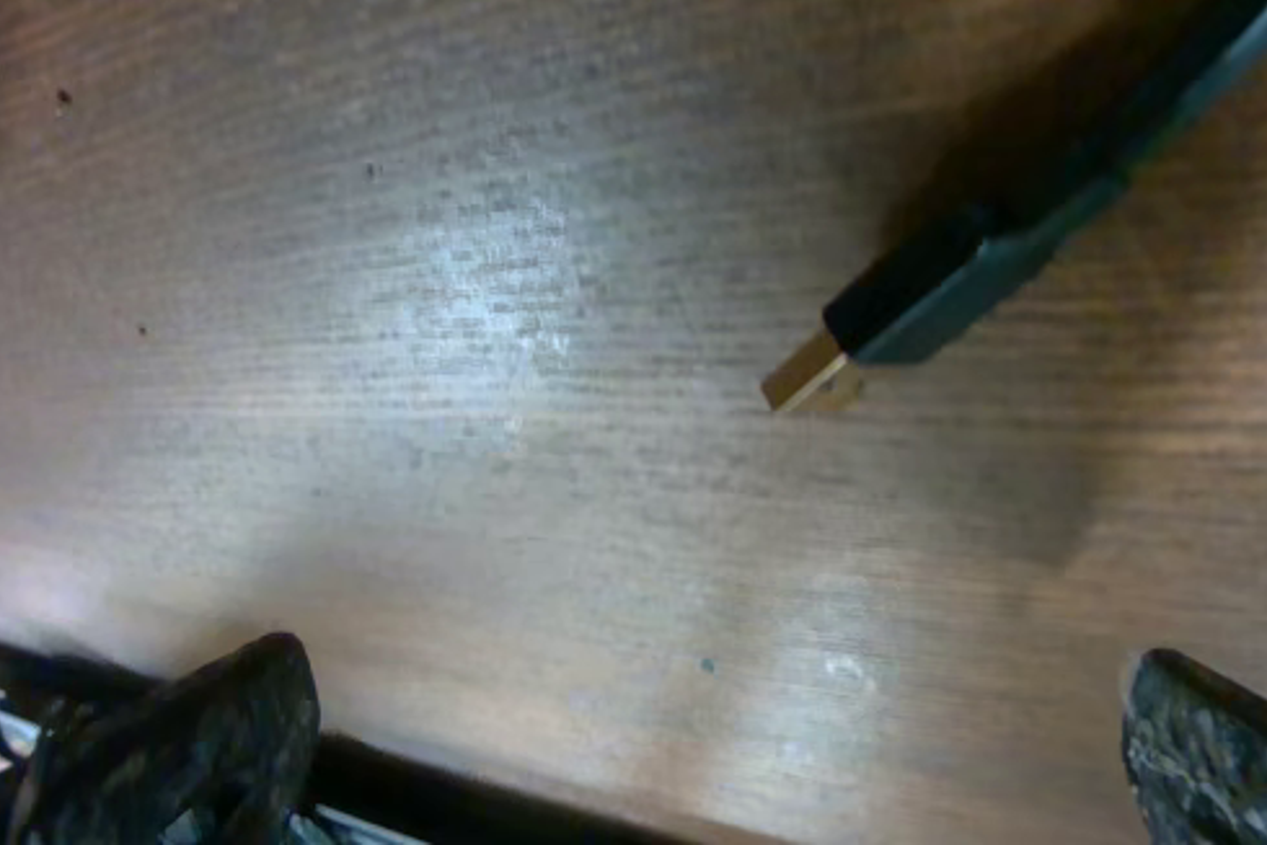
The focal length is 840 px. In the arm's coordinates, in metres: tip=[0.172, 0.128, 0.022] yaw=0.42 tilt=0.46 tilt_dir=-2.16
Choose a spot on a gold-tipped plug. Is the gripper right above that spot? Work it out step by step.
Gold-tipped plug: at (813, 383)
Spot straight below the gripper: (821, 483)
Offset right in the picture ≈ 0.002 m
Offset up in the picture ≈ 0.031 m
Picture right, in the arm's axes = (cos(yaw), sin(yaw)) = (cos(0.42), sin(0.42)) = (0.913, 0.408)
Picture up, in the arm's axes = (-sin(yaw), cos(yaw)) = (-0.408, 0.913)
Move = offset right * picture right + offset up * picture up = 0.002 * (0.913, 0.408) + 0.031 * (-0.408, 0.913) = (-0.011, 0.029) m
Goal = tip + move = (0.172, 0.128) + (-0.011, 0.029) = (0.161, 0.157) m
Distance to move = sqrt((-0.011)^2 + 0.029^2) = 0.031 m
Lined up (within 0.02 m)? 0.031 >= 0.02, so no
